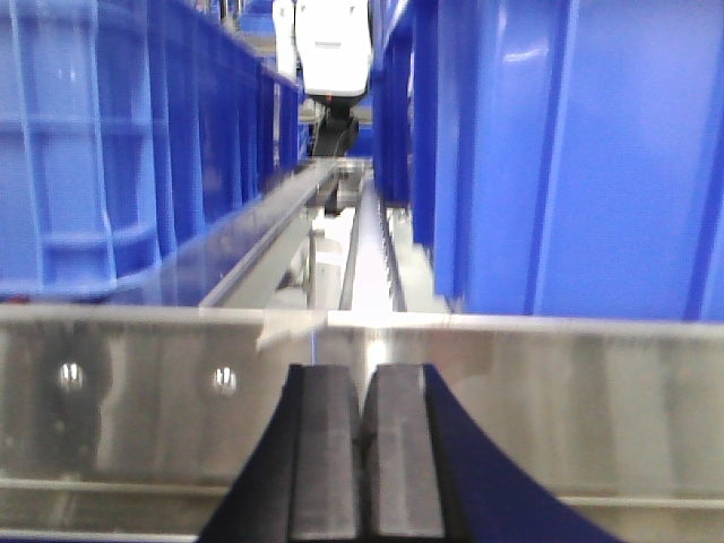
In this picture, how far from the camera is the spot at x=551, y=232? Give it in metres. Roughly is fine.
roughly 0.22m
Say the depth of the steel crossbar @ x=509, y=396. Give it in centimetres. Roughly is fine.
roughly 20cm
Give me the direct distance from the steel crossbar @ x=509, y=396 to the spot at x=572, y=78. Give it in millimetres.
roughly 119mm
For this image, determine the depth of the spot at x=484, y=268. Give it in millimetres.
roughly 229mm
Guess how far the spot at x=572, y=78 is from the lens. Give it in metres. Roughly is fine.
roughly 0.20m
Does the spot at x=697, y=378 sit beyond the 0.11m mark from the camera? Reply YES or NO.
YES
